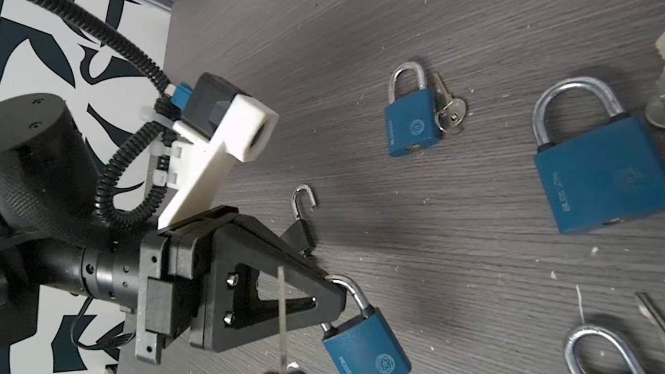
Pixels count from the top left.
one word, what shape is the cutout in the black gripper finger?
Triangular
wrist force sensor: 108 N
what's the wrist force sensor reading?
The wrist force sensor reads 108 N.
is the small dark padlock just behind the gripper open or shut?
Open
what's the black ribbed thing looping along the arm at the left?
A corrugated cable sleeve
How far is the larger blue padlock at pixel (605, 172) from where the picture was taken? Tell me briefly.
Close to 0.172 meters.
